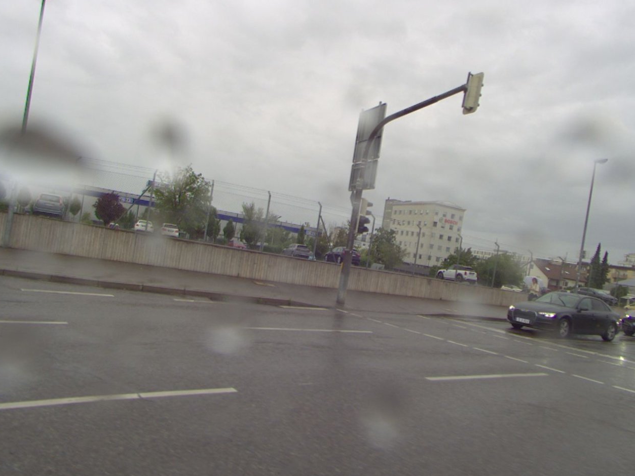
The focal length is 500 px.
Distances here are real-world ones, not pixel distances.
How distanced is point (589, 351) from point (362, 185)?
7.75 metres

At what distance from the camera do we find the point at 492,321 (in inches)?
700

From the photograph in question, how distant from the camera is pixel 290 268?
17.8 m

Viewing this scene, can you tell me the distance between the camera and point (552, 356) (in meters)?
10.9

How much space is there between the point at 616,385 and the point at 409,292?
40.4 ft

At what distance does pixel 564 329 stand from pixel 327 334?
983cm

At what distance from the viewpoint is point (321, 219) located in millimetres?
18309

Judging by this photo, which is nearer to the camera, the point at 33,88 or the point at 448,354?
the point at 448,354

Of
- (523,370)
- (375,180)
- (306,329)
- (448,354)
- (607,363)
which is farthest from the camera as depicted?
(375,180)

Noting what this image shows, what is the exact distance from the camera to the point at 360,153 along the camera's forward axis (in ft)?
55.2

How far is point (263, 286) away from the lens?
52.5 ft

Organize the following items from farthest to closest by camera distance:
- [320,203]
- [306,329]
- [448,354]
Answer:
[320,203]
[306,329]
[448,354]

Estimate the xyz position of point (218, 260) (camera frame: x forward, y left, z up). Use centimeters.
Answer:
(1691, 332, -73)

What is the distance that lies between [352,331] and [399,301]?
27.6ft

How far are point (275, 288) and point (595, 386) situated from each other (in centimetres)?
1008

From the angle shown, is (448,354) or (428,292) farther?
(428,292)

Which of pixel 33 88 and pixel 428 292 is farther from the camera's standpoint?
pixel 428 292

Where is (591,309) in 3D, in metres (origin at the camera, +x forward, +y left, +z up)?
(16.67, -9.18, -2.31)

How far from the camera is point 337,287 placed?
18786 mm

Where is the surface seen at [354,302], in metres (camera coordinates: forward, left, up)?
(16.53, -1.24, -2.06)

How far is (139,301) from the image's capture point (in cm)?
1052

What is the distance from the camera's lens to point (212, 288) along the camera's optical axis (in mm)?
13487

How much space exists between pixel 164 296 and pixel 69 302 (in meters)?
3.04
